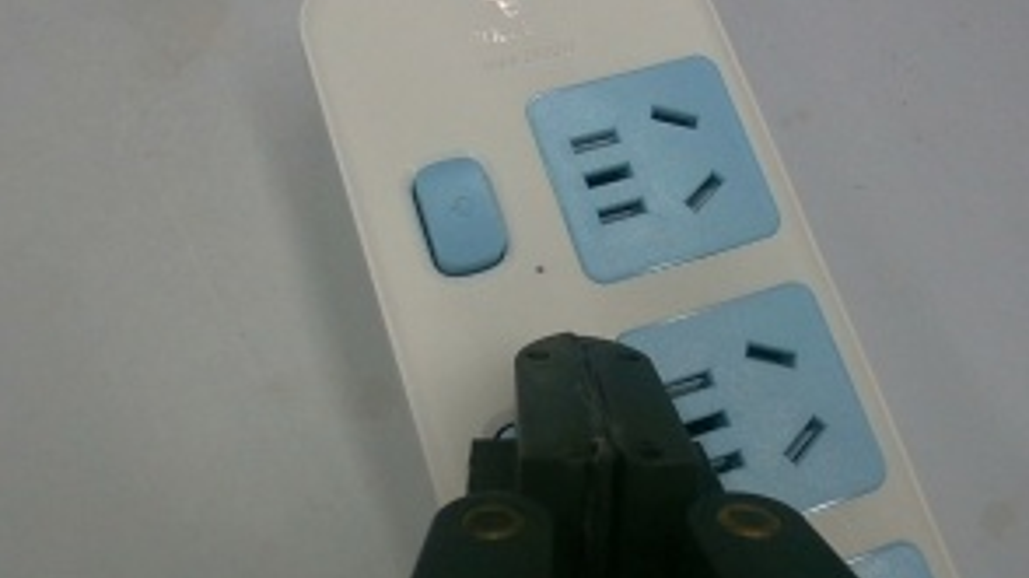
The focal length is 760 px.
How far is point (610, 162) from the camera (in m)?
0.121
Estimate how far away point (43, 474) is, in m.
0.132
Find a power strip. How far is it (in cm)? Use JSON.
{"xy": [575, 204], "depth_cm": 11.9}
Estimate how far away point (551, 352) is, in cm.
9.9
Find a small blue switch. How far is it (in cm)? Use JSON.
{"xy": [456, 204], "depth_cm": 11.7}
